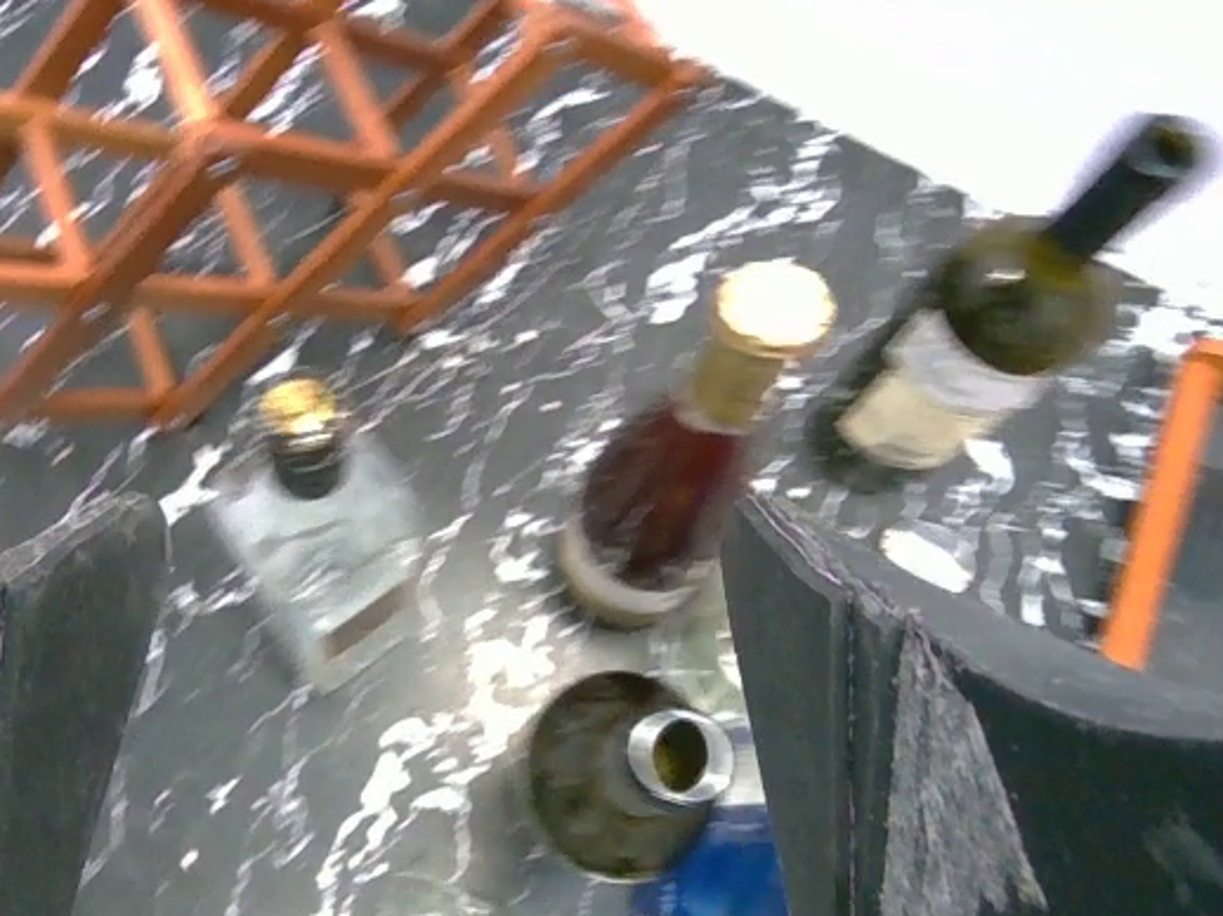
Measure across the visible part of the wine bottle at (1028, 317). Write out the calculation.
Actual size ≈ 6.8 cm
Edges: (962, 242), (1068, 362)
Apparent size = √((1068 - 962)² + (362 - 242)²) = 160 px
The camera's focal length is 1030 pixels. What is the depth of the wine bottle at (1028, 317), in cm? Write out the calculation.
Distance from the camera = focal length × actual size / apparent size = 1030 × 6.8 / 160 = 43.8 cm
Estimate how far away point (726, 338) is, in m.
0.298
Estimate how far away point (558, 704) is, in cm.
37.8
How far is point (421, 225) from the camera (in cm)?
67.3
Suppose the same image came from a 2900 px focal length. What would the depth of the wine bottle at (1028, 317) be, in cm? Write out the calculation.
Distance from the camera = focal length × actual size / apparent size = 2900 × 6.8 / 160 = 123.2 cm
